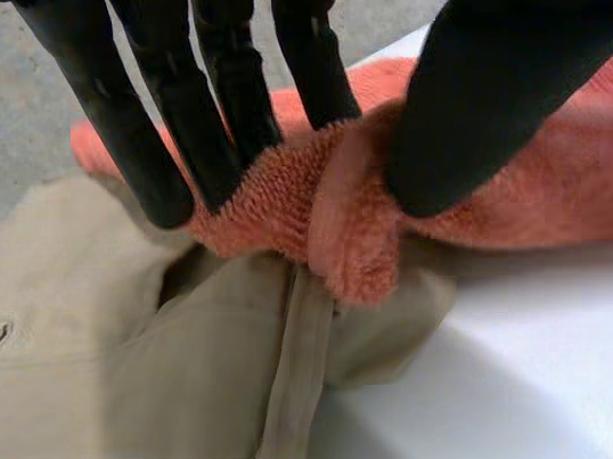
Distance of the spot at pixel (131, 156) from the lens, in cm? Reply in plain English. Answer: The z-distance from the camera to the spot at pixel (131, 156) is 11.3 cm.
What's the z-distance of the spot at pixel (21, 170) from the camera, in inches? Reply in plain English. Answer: In this image, the depth of the spot at pixel (21, 170) is roughly 19.1 in.
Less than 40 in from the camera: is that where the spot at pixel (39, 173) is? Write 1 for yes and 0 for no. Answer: 1
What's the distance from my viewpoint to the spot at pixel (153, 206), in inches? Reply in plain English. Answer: The spot at pixel (153, 206) sits 4.7 in from the camera.
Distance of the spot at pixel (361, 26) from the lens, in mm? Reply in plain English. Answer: In camera coordinates, the spot at pixel (361, 26) has a depth of 659 mm.
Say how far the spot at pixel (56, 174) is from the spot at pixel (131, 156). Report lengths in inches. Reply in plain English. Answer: The straight-line distance between the spot at pixel (56, 174) and the spot at pixel (131, 156) is 18.3 in.
